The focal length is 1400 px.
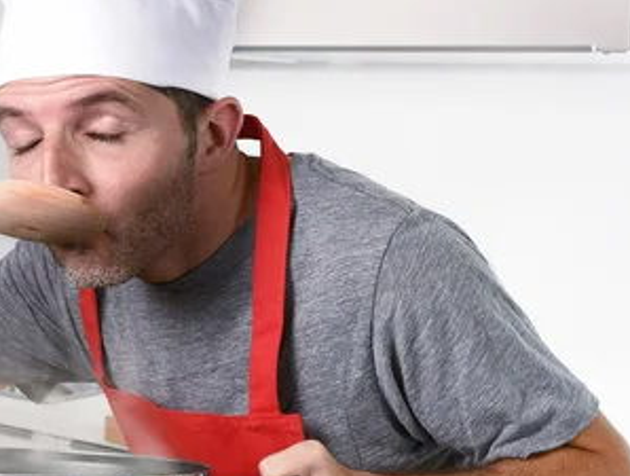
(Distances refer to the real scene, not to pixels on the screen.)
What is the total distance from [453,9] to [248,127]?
85cm

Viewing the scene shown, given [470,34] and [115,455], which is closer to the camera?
[115,455]

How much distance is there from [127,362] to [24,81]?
0.28m

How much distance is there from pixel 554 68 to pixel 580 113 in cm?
8

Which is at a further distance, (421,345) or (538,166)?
(538,166)

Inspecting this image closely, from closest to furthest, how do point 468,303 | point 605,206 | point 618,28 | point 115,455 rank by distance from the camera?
point 115,455
point 468,303
point 618,28
point 605,206

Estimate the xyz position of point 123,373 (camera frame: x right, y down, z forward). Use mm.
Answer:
(-167, 118, 1212)

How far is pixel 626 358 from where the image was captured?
2.25 metres

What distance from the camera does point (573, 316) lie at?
2295 mm

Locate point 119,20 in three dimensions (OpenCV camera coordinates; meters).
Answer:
(-0.15, -0.17, 1.07)

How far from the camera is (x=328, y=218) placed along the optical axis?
1147 millimetres

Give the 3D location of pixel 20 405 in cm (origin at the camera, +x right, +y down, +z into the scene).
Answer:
(-50, 28, 235)

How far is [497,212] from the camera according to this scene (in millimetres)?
2343

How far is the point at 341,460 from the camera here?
114cm

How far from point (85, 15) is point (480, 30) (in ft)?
3.41

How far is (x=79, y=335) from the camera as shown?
127 cm

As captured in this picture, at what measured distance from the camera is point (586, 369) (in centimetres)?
229

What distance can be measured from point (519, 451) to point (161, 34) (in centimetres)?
42

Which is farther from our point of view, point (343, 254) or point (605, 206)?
point (605, 206)

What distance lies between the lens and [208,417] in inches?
44.1

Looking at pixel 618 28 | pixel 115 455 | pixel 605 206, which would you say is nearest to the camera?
pixel 115 455

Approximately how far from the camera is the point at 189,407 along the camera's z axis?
3.83ft

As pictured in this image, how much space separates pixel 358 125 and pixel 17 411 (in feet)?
2.51
